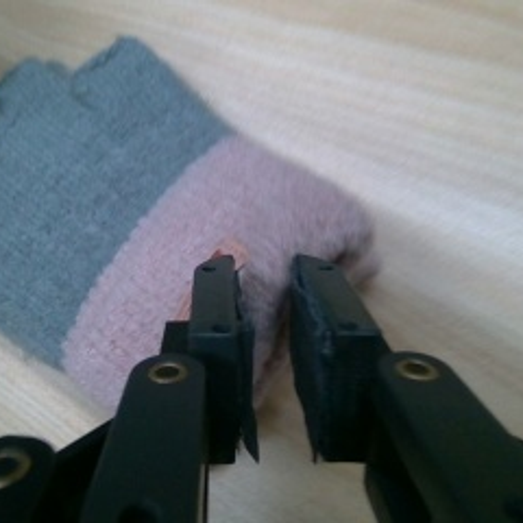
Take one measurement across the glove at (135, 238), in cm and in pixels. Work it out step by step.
Physical size: about 10.0 cm
Endpoints: (46, 362), (222, 121)
Apparent size = sqrt((222 - 46)^2 + (362 - 121)^2) = 298 px
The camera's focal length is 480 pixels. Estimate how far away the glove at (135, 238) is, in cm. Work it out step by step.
Distance = focal length * physical size / apparent size = 480 * 10.0 / 298 = 16.1 cm
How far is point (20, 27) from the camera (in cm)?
20.4
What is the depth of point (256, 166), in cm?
14.9
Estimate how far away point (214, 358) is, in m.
0.07
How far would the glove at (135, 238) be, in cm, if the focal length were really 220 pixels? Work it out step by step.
Distance = focal length * physical size / apparent size = 220 * 10.0 / 298 = 7.4 cm
